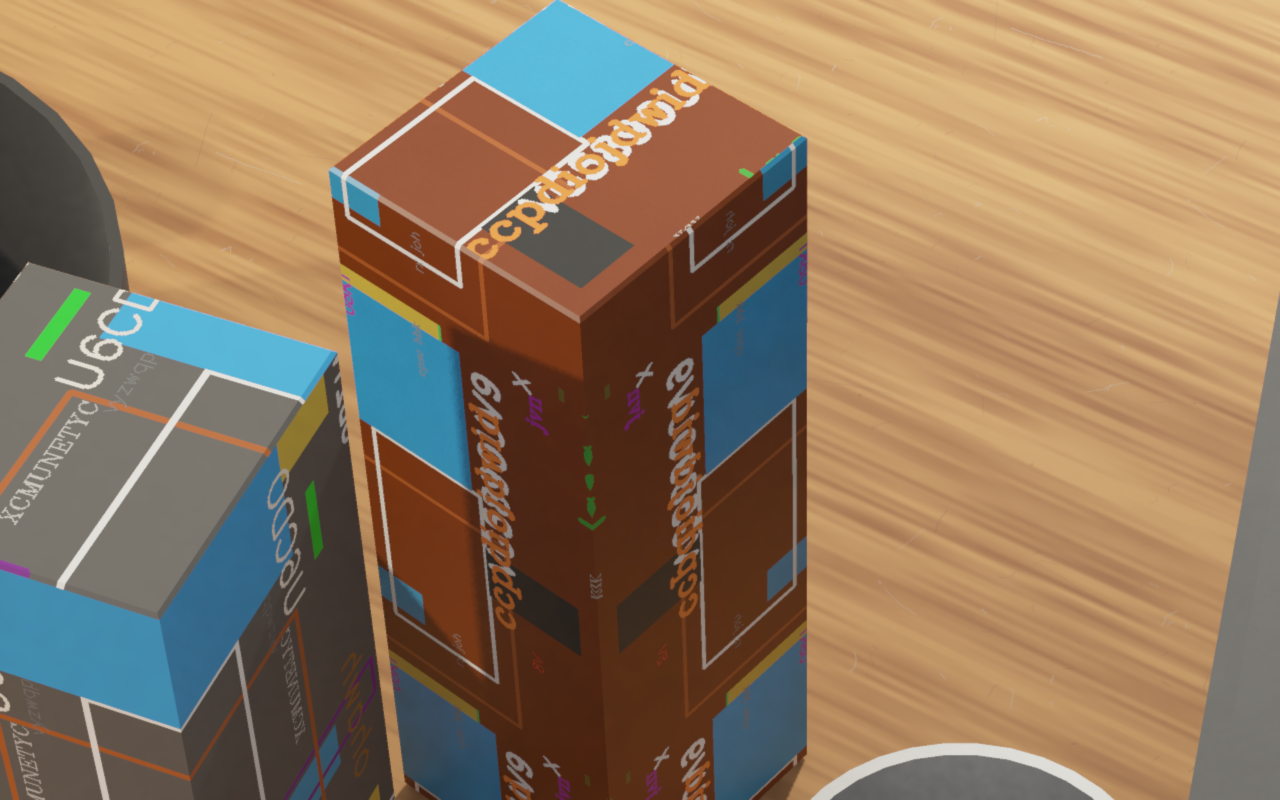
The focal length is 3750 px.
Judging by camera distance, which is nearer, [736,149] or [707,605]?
[736,149]

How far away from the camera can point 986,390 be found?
3.190 ft

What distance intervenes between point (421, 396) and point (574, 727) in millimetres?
87

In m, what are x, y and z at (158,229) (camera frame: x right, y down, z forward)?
(-0.132, -0.047, 1.024)

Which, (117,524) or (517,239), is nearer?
(117,524)

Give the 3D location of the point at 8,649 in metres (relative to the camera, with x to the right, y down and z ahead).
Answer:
(-0.116, 0.046, 0.687)

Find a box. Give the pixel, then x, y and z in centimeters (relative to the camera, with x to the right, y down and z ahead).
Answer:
(584, 423), at (-1.1, 0.5, 73.4)

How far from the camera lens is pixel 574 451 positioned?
0.743m

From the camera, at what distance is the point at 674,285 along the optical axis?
0.735 metres

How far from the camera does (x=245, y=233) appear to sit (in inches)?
40.23

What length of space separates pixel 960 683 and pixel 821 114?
0.208 metres

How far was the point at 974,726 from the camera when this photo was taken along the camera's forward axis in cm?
89.6

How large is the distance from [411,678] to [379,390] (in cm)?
9.5

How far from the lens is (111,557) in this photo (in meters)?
0.670

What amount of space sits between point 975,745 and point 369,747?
12.6 cm

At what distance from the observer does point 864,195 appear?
40.34 inches

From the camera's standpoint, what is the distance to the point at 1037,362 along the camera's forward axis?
38.53 inches

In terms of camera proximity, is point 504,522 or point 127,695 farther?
point 504,522
